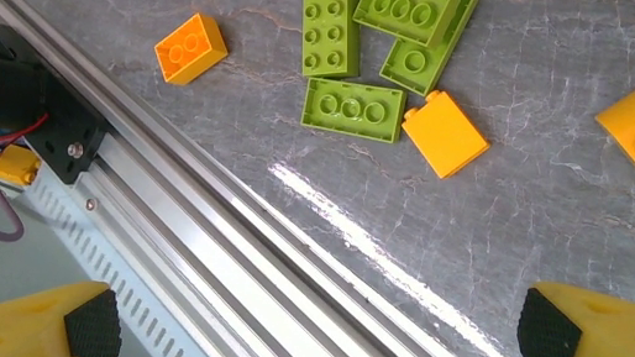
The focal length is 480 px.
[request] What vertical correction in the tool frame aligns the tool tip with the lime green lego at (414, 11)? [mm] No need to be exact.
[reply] up: 9
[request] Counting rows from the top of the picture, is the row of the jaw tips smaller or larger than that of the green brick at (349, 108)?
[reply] larger
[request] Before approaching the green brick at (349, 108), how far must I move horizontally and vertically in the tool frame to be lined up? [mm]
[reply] right: 20 / down: 52
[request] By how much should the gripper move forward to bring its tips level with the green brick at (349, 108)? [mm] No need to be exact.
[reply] 208
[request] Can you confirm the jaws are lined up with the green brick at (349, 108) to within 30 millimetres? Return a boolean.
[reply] false
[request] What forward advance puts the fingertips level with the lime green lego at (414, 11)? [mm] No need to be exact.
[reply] 203
